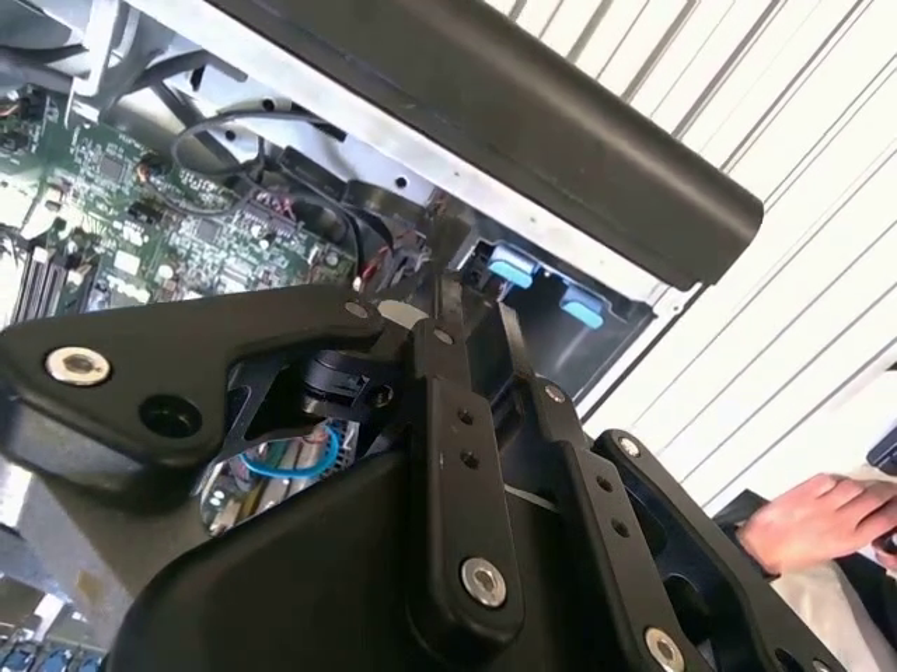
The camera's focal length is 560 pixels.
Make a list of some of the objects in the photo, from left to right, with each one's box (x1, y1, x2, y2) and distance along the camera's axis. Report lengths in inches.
1. green circuit board: [0, 98, 353, 309]; 12.4 in
2. black cable: [128, 50, 213, 94]; 7.8 in
3. black cable: [142, 175, 258, 217]; 12.5 in
4. black cable: [170, 111, 325, 178]; 12.3 in
5. blue cable: [240, 426, 341, 479]; 11.8 in

